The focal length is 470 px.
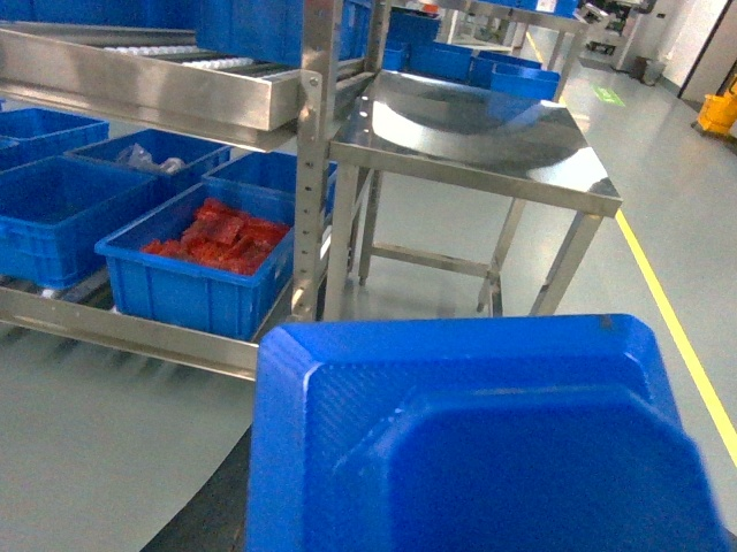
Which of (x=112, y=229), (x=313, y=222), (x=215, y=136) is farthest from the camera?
(x=112, y=229)

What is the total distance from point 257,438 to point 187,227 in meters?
1.30

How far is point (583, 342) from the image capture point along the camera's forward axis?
76mm

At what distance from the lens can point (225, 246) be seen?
1215 millimetres

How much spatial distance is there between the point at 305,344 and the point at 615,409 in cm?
4.6

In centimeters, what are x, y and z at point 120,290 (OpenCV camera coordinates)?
(-55.6, 0.4, 100.1)

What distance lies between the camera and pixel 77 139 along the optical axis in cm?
163.0

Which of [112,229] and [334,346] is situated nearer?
[334,346]

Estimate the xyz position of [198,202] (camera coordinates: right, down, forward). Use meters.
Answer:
(-0.507, -0.243, 1.312)

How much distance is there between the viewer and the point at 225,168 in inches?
58.12

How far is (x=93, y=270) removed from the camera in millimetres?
1128

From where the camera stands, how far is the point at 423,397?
6.2 centimetres

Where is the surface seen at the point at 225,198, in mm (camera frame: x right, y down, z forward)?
(-446, -264, 1356)

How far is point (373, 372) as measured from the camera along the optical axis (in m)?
0.07

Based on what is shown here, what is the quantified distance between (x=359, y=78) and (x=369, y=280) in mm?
858

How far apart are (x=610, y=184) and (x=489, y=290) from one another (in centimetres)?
77.5

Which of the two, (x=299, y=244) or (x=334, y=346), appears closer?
(x=334, y=346)

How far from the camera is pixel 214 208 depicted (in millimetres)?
1324

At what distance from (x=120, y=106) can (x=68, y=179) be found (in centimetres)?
86.2

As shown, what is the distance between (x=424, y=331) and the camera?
0.258 ft

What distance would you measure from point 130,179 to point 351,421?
1.51 meters

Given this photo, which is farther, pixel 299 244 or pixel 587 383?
pixel 299 244

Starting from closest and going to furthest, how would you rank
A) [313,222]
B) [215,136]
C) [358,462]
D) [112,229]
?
[358,462] < [215,136] < [313,222] < [112,229]
